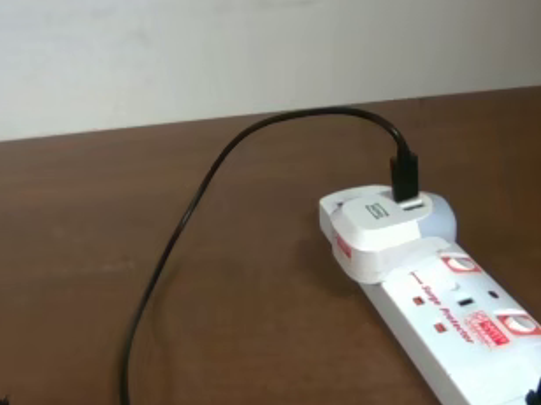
How much farther off is the surface at <417, 37> than the surface at <139, 318>? Use meters. Digits only.
0.226
Can you tell me which is farther away, the surface at <290, 20> or the surface at <225, 221>?
surface at <290, 20>
distance from camera to the surface at <245, 258>? Use meters. Digits only.
0.405
Looking at this photo, what's the depth of the surface at <132, 291>? Use meters. Digits only.
0.383
Judging from the image, how far is the surface at <382, 188> from the surface at <139, 318>? Use meters. Digits only.
0.176
Looking at this photo, what's the depth of the surface at <382, 188>? Use meters. Digits only.
0.372
How far is it from the surface at <290, 20> over to the surface at <417, 37>? Use meters. Digits only.
0.133
